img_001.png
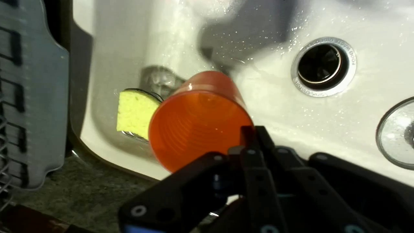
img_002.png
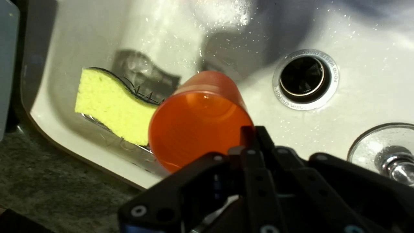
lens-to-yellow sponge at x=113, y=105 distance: 32 cm
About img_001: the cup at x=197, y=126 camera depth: 22 cm
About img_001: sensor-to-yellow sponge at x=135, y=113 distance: 36 cm
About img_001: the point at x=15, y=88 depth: 28 cm
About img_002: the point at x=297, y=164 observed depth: 11 cm
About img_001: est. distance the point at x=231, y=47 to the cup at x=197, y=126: 28 cm
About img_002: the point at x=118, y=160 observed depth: 34 cm
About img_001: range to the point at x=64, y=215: 41 cm
